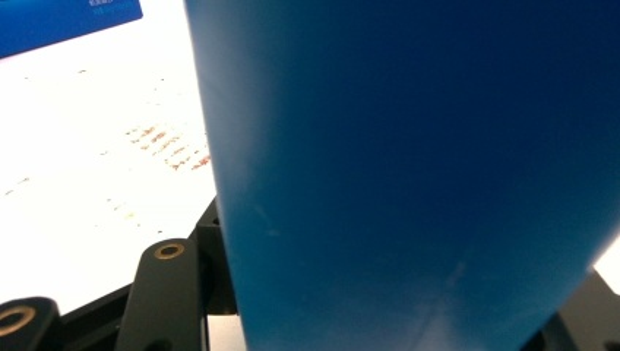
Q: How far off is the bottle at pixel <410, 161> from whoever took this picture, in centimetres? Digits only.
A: 4.2
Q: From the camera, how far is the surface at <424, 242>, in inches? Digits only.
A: 2.0
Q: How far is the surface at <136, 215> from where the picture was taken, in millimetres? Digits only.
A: 178
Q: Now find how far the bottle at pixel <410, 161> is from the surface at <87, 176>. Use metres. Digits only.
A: 0.217
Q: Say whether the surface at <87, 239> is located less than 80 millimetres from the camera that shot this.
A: no
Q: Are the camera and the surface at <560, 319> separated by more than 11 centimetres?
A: no
